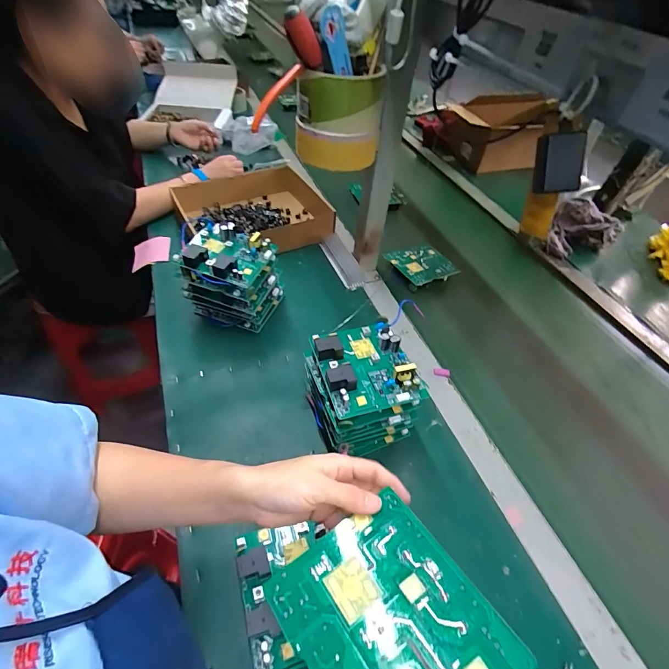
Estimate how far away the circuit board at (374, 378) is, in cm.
47.4
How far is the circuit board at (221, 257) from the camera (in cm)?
59.4
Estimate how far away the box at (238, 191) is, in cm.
86.2
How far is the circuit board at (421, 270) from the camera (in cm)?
81.5
